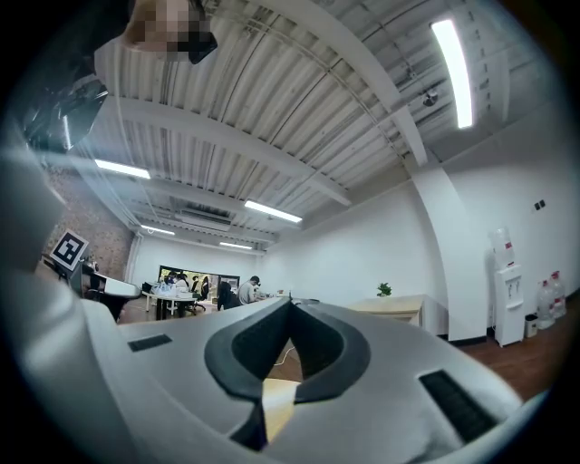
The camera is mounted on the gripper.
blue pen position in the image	not found
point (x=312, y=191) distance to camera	2.8 metres
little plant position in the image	(x=385, y=291)
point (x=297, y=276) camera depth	3.6 metres
